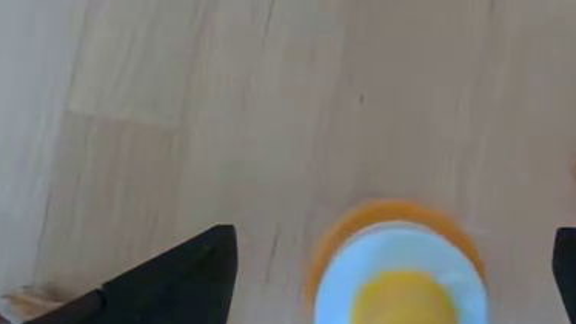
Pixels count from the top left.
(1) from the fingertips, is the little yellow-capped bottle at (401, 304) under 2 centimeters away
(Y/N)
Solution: N.
